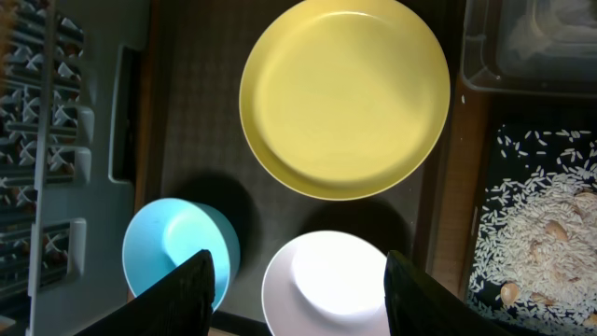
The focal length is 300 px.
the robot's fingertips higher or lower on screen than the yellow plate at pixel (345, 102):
lower
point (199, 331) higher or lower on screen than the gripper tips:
lower
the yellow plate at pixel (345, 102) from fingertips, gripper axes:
45 mm right, 9 mm up, 210 mm forward
